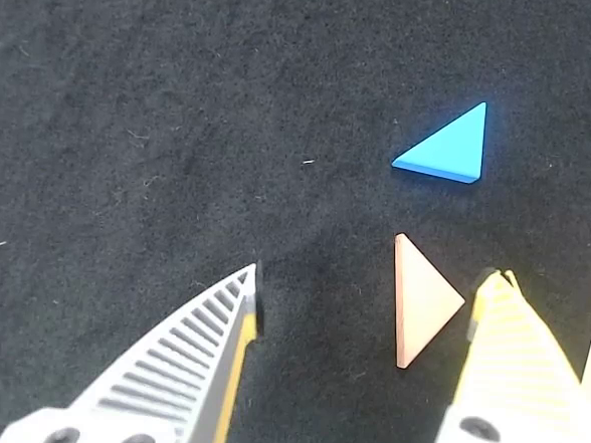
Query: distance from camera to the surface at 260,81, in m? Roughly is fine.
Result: Measured from the camera, the surface at 260,81 is 0.18 meters away.
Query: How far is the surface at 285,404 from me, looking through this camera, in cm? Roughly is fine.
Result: The surface at 285,404 lies at roughly 16 centimeters from the camera.
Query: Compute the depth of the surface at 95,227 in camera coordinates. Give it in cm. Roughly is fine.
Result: The distance from the camera to the surface at 95,227 is 16 centimeters.
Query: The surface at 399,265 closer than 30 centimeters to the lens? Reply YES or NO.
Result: YES
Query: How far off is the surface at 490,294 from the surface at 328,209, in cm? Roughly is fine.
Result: The 3D distance between the surface at 328,209 and the surface at 490,294 comes to 7 centimeters.
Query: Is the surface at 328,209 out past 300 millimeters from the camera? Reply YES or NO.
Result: NO
